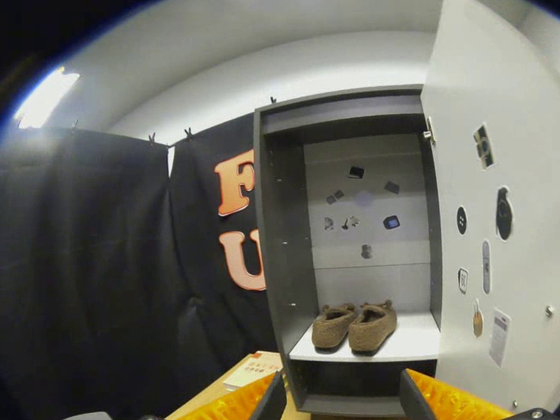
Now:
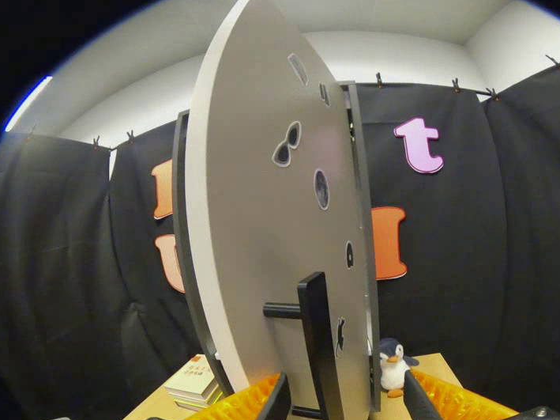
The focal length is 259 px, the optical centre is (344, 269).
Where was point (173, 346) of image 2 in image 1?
[230, 342]
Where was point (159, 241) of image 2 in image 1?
[223, 238]
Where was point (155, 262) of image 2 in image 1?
[218, 258]
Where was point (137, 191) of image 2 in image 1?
[199, 187]
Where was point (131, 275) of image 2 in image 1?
[192, 270]
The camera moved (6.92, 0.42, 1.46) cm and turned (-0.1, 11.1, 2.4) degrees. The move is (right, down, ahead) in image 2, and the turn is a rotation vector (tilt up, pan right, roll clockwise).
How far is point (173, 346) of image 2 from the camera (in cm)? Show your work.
In image 1: (230, 342)
Lens distortion: too large to triangulate
Depth ≈ 88.4 cm
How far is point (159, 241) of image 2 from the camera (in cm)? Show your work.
In image 1: (223, 238)
Lens distortion: too large to triangulate
Depth ≈ 82.9 cm
